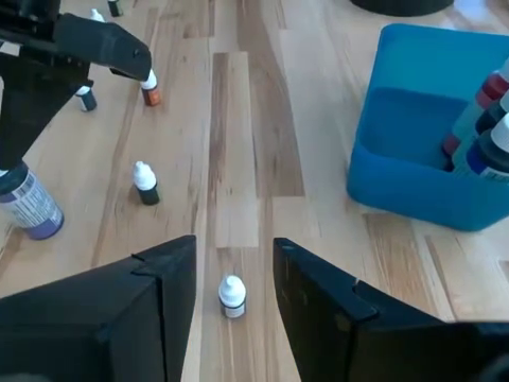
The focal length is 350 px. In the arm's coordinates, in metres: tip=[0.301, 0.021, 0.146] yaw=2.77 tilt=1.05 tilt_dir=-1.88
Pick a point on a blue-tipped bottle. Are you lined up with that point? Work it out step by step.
Blue-tipped bottle: at (502, 155)
Going straight down, the gripper lands at: (248, 366)
Gap right in the image ≈ 0.167 m
Gap up in the image ≈ 0.100 m
Image right, in the arm's axes = (cos(yaw), sin(yaw)) = (cos(2.77), sin(2.77)) = (-0.932, 0.363)
Image up, in the arm's axes = (-sin(yaw), cos(yaw)) = (-0.363, -0.932)
Move = gap right × image right + gap up × image up = 0.167 × (-0.932, 0.363) + 0.100 × (-0.363, -0.932) = (-0.192, -0.033) m
Goal = tip + move = (0.301, 0.021) + (-0.192, -0.033) = (0.109, -0.012) m
Length of the move = √((-0.192)² + (-0.033)²) = 0.195 m
Lined up (within 0.02 m)? 0.195 ≥ 0.02, so no
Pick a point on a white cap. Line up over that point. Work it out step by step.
White cap: at (143, 175)
Going straight down, the gripper lands at: (248, 366)
Gap right in the image ≈ -0.075 m
Gap up in the image ≈ 0.137 m
Image right, in the arm's axes = (cos(yaw), sin(yaw)) = (cos(2.77), sin(2.77)) = (-0.932, 0.363)
Image up, in the arm's axes = (-sin(yaw), cos(yaw)) = (-0.363, -0.932)
Move = gap right × image right + gap up × image up = -0.075 × (-0.932, 0.363) + 0.137 × (-0.363, -0.932) = (0.020, -0.155) m
Goal = tip + move = (0.301, 0.021) + (0.020, -0.155) = (0.321, -0.134) m
Length of the move = √(0.020² + (-0.155)²) = 0.156 m
Already lined up (within 0.02 m)? 0.156 ≥ 0.02, so no
